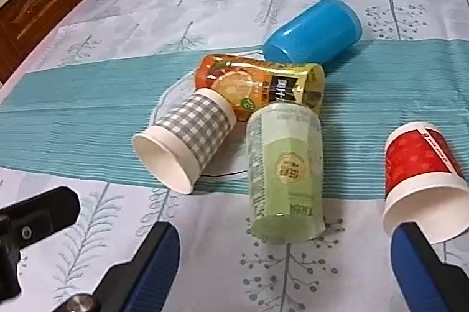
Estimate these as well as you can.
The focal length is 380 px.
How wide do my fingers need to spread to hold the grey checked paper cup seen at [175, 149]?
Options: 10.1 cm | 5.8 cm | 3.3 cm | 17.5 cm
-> 5.8 cm
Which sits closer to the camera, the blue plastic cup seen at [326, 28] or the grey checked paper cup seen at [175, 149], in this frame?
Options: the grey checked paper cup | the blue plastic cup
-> the grey checked paper cup
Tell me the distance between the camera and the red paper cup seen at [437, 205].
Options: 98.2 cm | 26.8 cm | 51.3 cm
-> 26.8 cm
